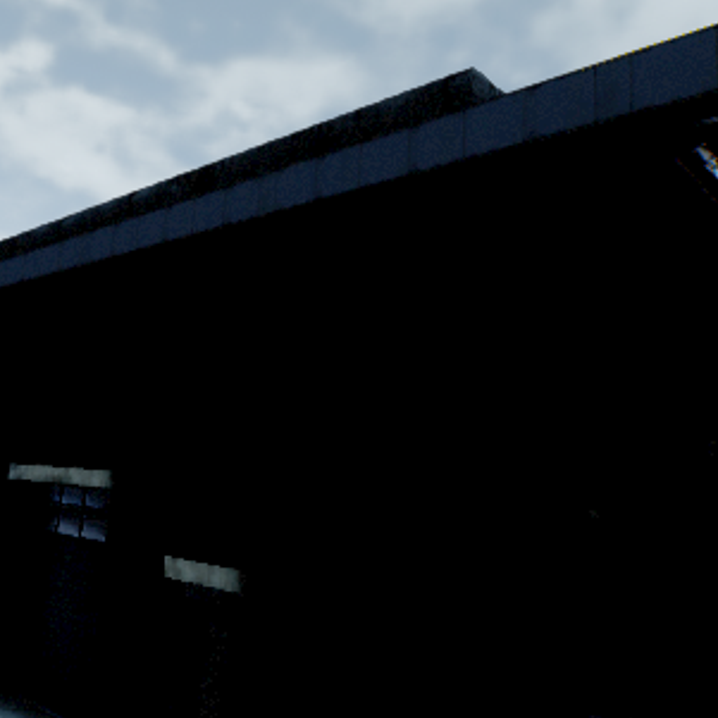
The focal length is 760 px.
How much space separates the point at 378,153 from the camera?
236 inches

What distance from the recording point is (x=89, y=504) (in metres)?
10.5

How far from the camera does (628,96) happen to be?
491 centimetres

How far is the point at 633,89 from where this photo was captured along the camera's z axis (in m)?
4.90

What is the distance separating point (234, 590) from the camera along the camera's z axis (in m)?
7.85

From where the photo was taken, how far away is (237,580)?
7.86 metres

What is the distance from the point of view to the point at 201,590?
8.49 metres

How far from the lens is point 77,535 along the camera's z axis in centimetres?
1051

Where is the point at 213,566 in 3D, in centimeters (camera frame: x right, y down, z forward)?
(-161, 221, 809)

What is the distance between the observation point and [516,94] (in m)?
5.37
